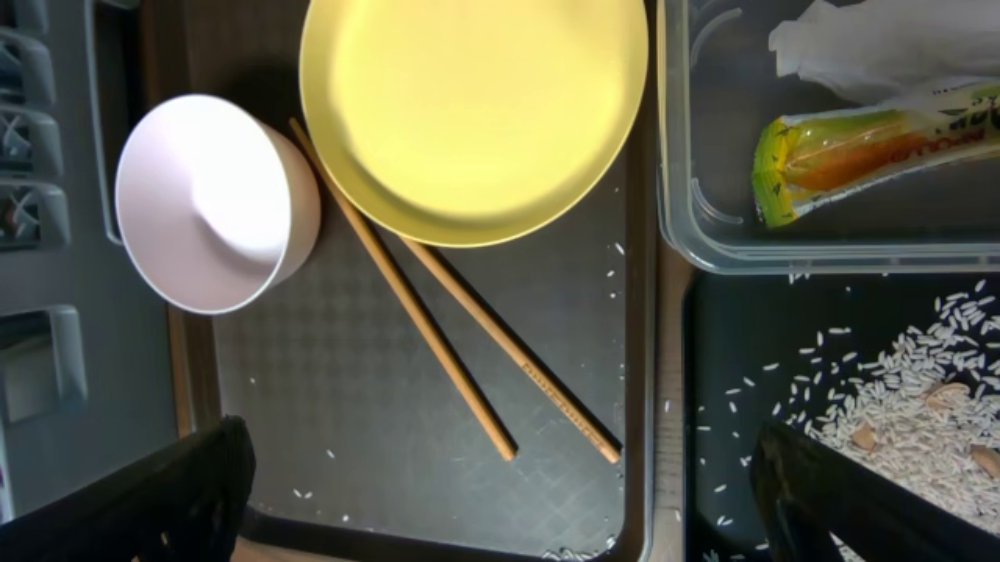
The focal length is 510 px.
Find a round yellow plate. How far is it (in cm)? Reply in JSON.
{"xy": [471, 94], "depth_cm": 27.4}
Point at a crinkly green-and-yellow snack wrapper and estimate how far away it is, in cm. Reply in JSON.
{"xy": [832, 153], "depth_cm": 21.8}
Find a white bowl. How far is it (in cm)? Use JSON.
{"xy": [216, 197], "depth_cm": 32.6}
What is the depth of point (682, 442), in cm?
26.9
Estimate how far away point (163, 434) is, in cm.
35.7
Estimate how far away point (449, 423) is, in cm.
30.4
